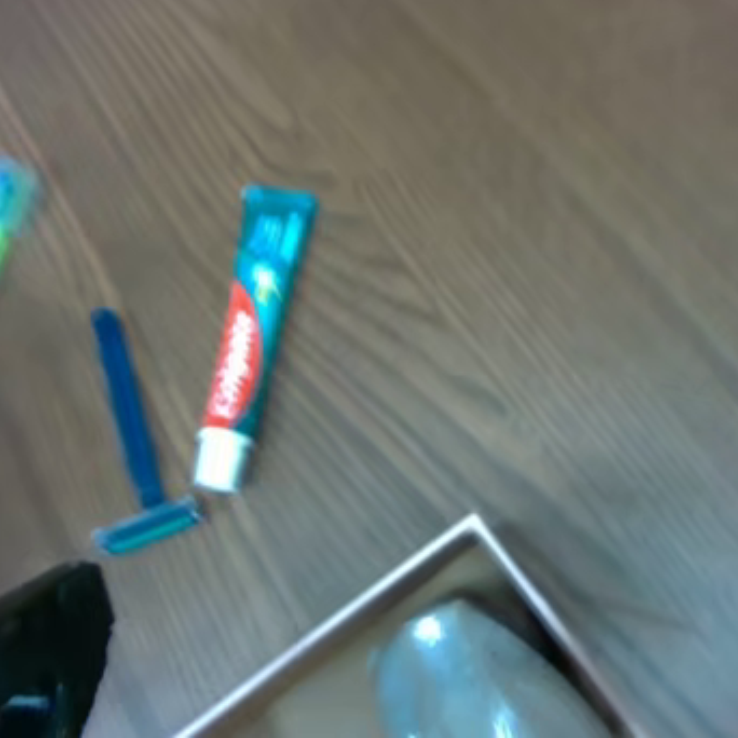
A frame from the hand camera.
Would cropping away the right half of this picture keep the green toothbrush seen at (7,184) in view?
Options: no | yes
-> yes
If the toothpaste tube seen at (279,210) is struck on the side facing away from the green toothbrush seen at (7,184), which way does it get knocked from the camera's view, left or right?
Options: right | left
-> left
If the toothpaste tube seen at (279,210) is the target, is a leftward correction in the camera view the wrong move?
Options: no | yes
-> no
